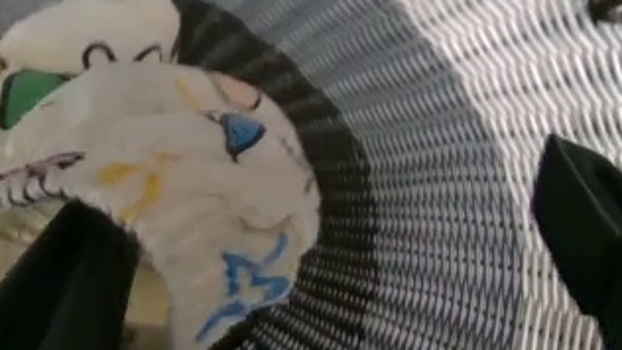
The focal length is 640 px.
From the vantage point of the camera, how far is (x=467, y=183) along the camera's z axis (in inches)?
19.30

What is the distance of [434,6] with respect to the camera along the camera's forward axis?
1.280ft

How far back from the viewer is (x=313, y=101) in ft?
1.834

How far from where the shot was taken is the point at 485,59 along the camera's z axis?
0.399m

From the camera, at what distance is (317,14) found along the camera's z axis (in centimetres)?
46.0

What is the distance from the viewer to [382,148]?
544mm

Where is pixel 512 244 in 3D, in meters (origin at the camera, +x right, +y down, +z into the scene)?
(0.149, 0.052, 0.474)

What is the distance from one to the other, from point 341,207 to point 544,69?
0.285 meters

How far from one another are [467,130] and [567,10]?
0.453 ft

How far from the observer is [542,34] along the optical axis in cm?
35.6

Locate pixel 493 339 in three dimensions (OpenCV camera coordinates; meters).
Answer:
(0.140, 0.127, 0.492)

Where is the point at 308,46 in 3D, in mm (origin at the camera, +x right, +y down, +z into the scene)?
(-3, -102, 501)

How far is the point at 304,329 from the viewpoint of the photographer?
2.104ft

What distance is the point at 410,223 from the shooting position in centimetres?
55.6

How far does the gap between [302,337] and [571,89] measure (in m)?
0.378

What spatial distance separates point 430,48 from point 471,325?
22.8 cm
